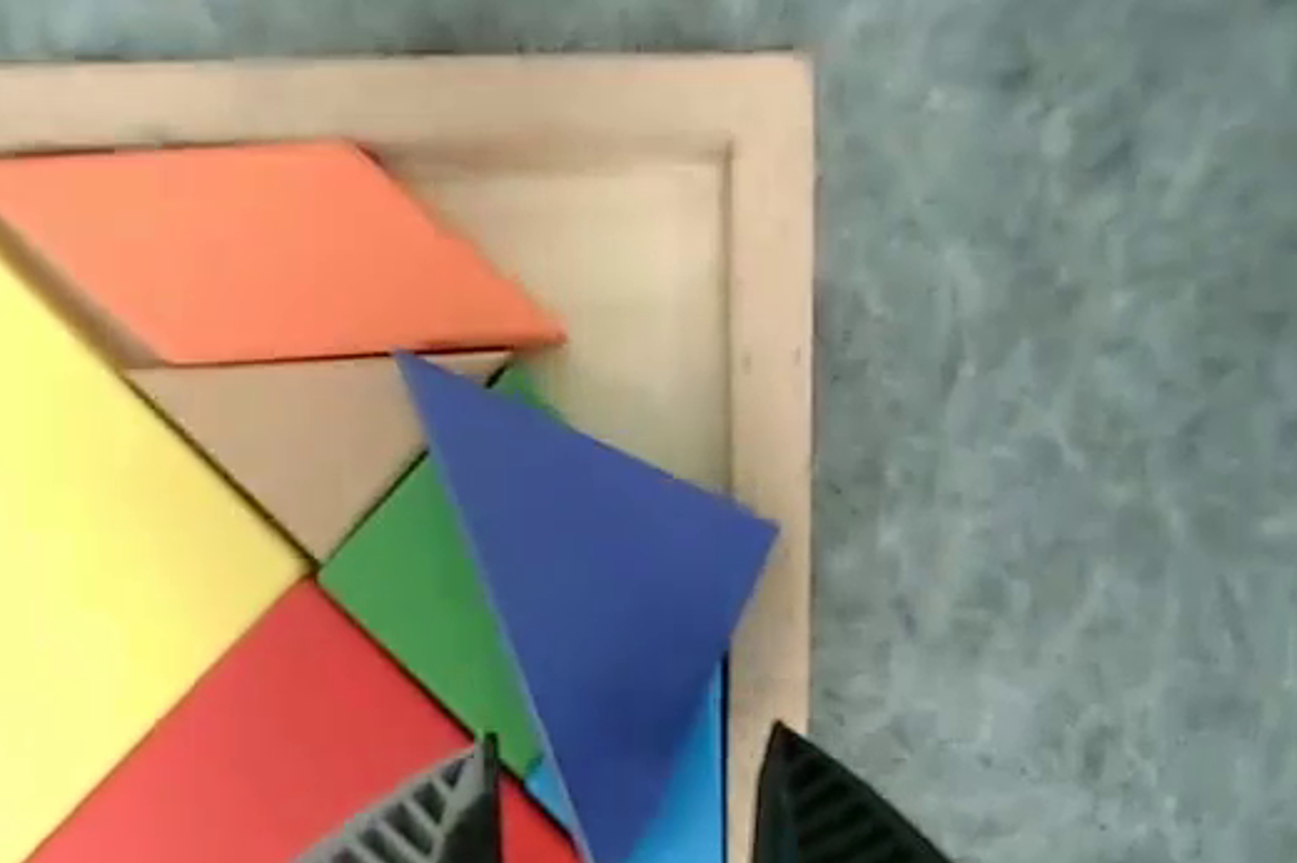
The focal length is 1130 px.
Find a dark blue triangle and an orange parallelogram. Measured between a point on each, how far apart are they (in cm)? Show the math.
Dark blue triangle: at (582, 572), depth ~ 12.7 cm
Orange parallelogram: at (248, 253), depth ~ 13.7 cm
Gap in the image plane ~ 5.6 cm
Depth gap = 13.7 - 12.7 = 1.0 cm
Total distance = sqrt(gap in the image plane**2 + depth gap**2) = sqrt(5.6**2 + 1.0**2) = 5.7 cm
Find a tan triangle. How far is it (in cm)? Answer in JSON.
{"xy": [283, 437], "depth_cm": 13.7}
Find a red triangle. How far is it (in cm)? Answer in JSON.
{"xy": [258, 799], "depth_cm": 14.0}
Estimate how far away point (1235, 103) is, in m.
0.138
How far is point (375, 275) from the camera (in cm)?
13.7
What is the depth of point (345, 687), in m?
0.138
